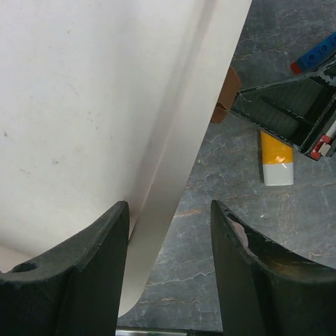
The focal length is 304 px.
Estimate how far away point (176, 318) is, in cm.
40.9
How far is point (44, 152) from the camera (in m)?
0.15
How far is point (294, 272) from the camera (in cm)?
6.4
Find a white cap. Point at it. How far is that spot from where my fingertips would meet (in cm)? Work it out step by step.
Where the fingertips would meet: at (168, 206), depth ≈ 14.9 cm
White cap: at (279, 175), depth ≈ 36.2 cm
Forward = object depth - fingertip depth = 36.2 - 14.9 = 21.3 cm
Right of the fingertips ≈ 12.9 cm
Down from the fingertips ≈ -1.1 cm
Straight-line distance = √(forward² + right² + down²) = √(21.3² + 12.9² + (-1.1)²) = 24.9 cm
